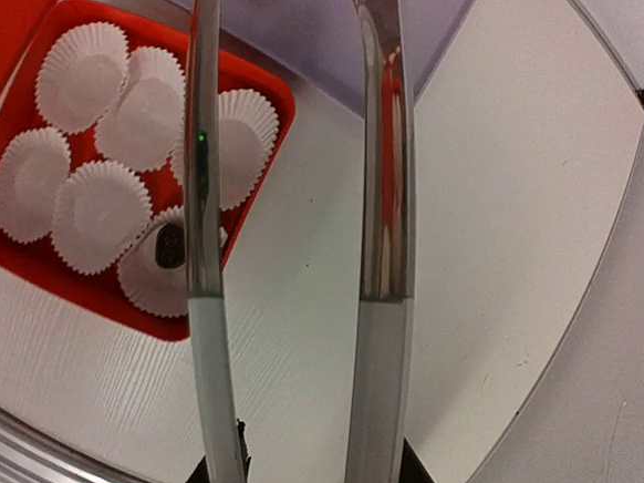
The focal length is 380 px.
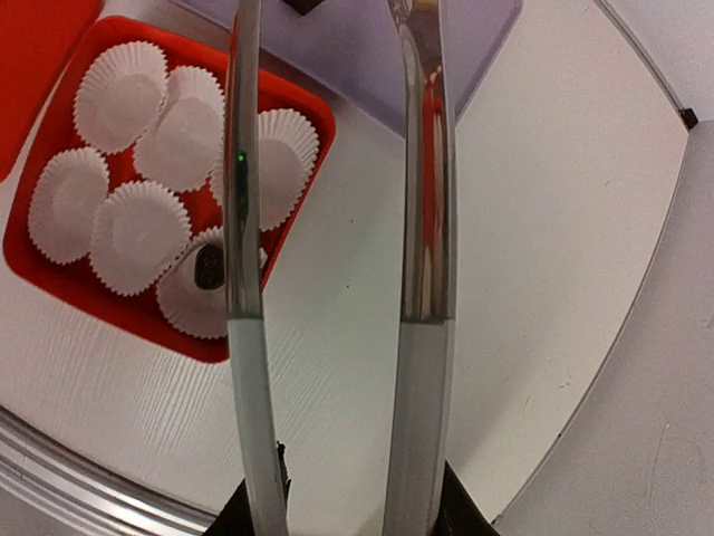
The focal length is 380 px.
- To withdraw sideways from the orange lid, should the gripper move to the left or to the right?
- Right.
